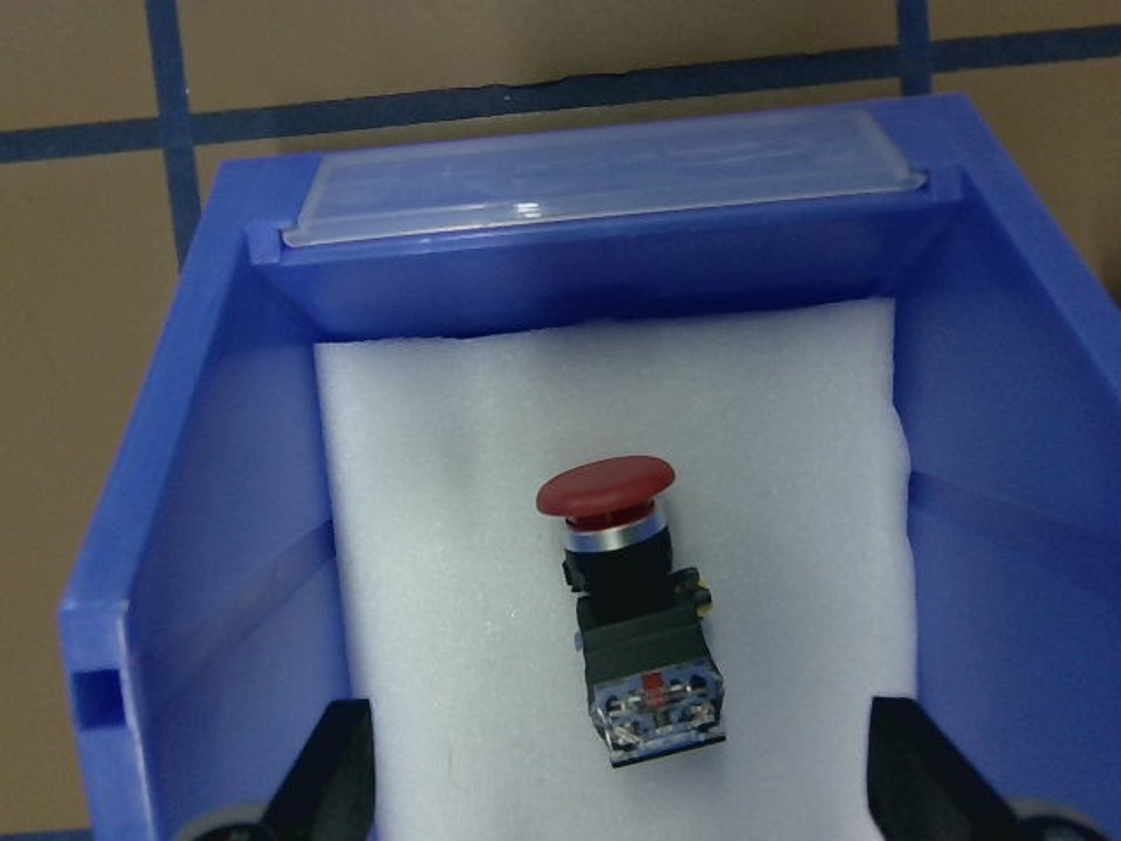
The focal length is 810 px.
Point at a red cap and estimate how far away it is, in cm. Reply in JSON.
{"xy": [601, 494], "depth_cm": 20.7}
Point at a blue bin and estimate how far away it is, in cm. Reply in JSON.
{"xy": [204, 579], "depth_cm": 16.5}
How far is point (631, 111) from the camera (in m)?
0.262
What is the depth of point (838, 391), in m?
0.238
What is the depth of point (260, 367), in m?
0.201
